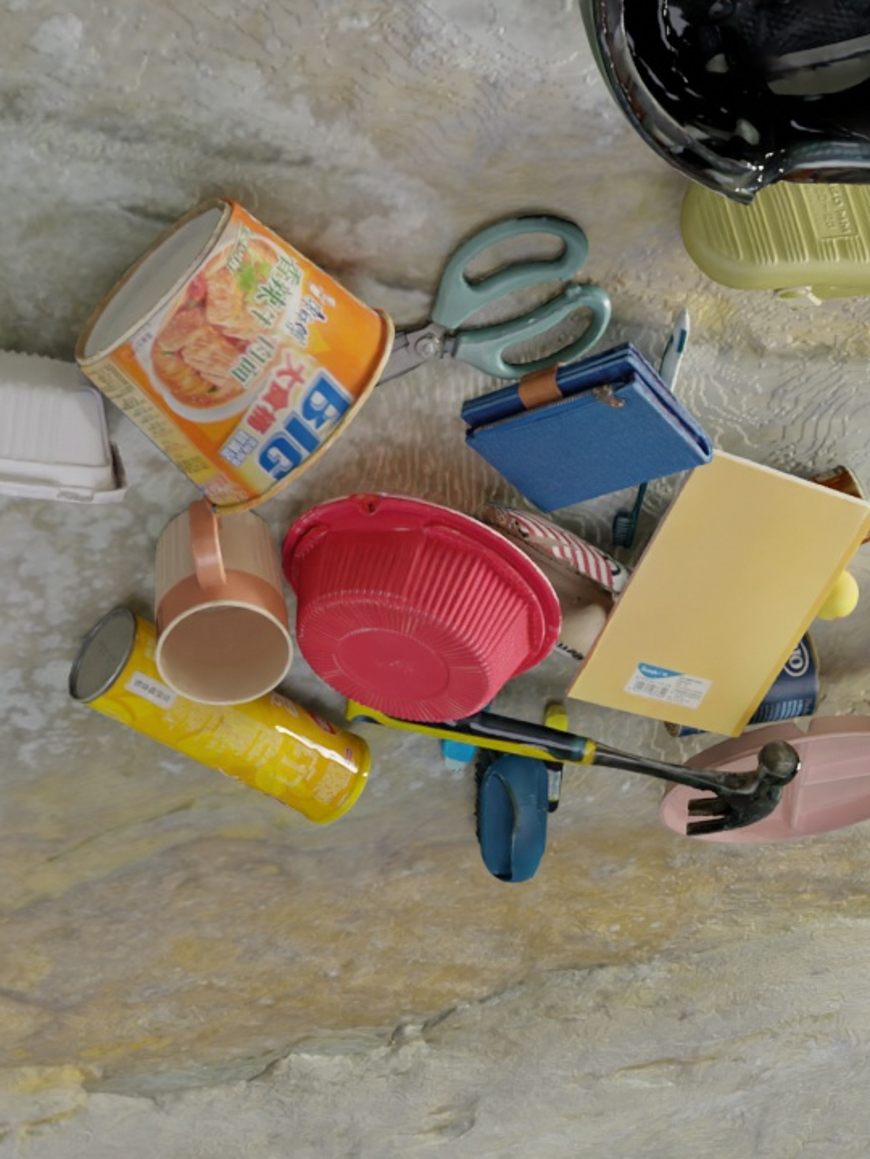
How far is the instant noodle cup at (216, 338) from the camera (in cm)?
80.7
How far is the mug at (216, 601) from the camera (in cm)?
92.6
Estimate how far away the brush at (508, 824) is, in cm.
116.3
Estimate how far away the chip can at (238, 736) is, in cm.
102.8
